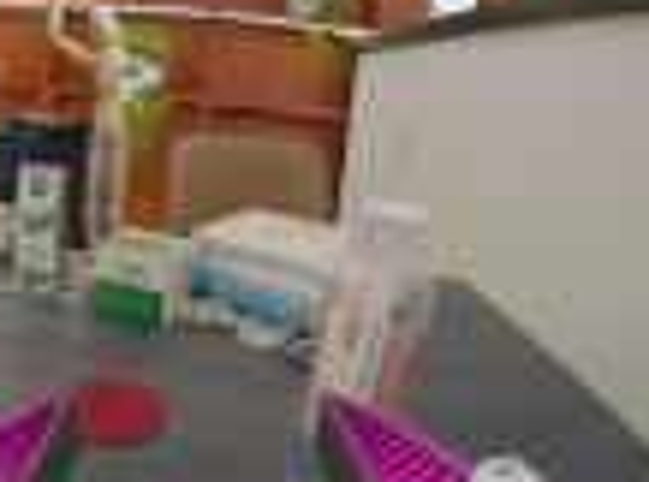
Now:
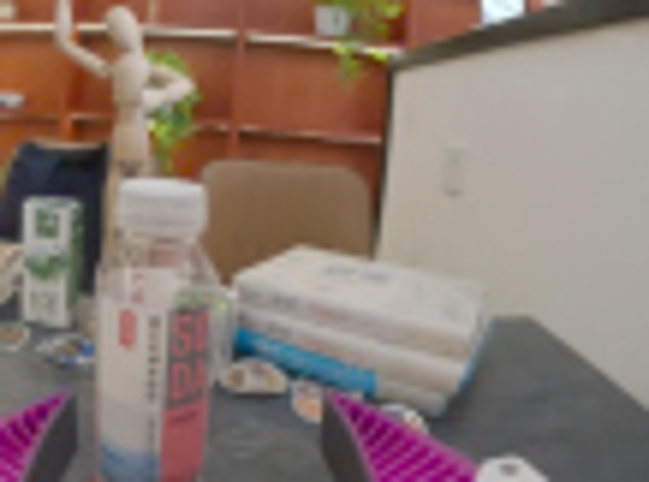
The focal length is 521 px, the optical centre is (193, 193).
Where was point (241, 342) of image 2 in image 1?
[199, 285]
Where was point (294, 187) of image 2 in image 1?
[258, 160]
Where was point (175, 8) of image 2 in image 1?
out of view
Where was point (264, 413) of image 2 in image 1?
[217, 342]
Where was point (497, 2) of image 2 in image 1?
out of view
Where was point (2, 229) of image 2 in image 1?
out of view
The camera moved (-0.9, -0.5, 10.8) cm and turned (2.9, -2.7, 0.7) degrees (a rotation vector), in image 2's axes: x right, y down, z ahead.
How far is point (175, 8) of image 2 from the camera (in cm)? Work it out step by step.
Match in image 1: out of view, so can't triangulate
Depth by eye ≈ 246.2 cm
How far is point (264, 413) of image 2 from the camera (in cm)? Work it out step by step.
Match in image 1: (217, 342)
Lens distortion: too large to triangulate
Depth by eye ≈ 39.0 cm
